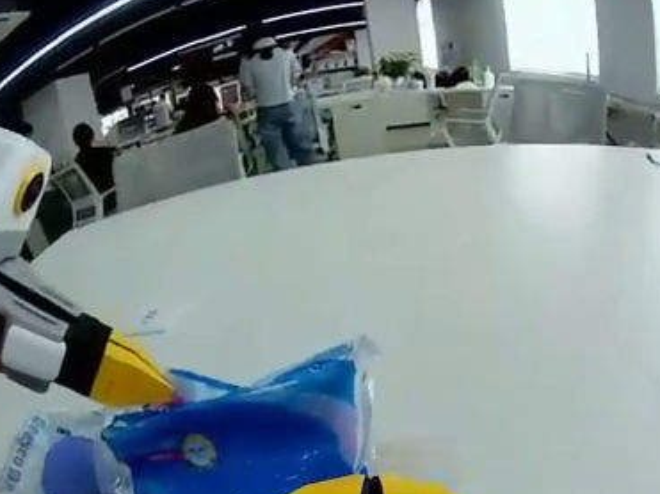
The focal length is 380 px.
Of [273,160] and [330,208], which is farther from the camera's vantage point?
[273,160]

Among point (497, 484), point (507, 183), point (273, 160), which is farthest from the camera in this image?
point (273, 160)

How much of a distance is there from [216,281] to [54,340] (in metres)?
0.326

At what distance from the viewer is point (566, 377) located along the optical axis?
0.732ft

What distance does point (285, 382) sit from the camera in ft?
0.484

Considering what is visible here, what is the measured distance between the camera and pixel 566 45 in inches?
95.54

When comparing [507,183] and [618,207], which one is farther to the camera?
[507,183]

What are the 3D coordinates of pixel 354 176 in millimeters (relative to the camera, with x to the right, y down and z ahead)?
(49, -144, 759)

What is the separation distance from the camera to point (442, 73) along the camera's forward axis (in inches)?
119.50

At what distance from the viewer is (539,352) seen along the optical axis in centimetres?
25.2

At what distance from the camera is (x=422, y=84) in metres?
2.955

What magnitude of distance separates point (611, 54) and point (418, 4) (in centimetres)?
440.7

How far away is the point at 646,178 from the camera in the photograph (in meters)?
0.566

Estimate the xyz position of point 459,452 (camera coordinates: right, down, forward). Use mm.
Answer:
(79, 124, 194)

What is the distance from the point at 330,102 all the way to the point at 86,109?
4244 mm

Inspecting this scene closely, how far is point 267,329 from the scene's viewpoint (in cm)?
34.8

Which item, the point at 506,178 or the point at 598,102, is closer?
the point at 506,178

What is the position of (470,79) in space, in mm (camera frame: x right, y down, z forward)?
(1255, -1621, 3102)

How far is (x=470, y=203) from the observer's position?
53.6 centimetres

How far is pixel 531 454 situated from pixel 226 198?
75.6 cm

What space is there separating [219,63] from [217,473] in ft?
11.464

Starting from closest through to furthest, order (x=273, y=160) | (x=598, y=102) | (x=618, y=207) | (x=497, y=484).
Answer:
(x=497, y=484) < (x=618, y=207) < (x=598, y=102) < (x=273, y=160)

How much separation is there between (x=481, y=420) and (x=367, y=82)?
14.267 ft
